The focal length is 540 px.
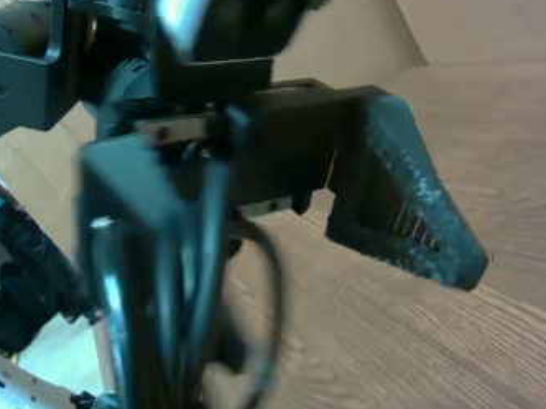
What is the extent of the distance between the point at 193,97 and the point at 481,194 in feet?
1.786

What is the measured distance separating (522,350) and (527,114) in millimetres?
390

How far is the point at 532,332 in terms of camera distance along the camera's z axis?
0.484 metres

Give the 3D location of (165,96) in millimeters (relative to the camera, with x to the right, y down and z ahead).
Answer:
(-39, -39, 191)

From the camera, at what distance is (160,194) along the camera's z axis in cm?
14.7

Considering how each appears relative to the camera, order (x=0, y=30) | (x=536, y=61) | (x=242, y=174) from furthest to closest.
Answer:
(x=536, y=61) → (x=0, y=30) → (x=242, y=174)

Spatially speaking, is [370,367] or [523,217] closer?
[370,367]

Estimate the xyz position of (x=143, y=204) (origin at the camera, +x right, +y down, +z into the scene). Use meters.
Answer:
(-0.036, 0.000, 0.143)

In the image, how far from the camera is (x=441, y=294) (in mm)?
571

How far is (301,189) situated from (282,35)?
75 mm

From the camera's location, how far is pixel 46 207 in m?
0.903

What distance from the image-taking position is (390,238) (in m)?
0.214

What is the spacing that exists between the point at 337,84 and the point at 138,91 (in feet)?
2.938

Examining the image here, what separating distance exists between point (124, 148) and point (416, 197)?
104 millimetres

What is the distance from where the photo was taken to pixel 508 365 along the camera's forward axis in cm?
46.7

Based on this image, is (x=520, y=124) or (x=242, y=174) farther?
(x=520, y=124)

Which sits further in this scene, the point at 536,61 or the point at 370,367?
the point at 536,61

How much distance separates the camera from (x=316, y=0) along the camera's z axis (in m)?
0.179

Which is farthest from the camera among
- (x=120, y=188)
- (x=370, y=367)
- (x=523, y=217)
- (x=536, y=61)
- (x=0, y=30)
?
(x=536, y=61)

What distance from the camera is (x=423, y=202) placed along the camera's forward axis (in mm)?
198

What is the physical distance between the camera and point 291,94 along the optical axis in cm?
21.2

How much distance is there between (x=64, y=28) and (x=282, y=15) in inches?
4.85

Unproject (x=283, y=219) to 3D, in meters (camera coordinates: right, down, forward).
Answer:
(0.013, 0.025, 0.885)
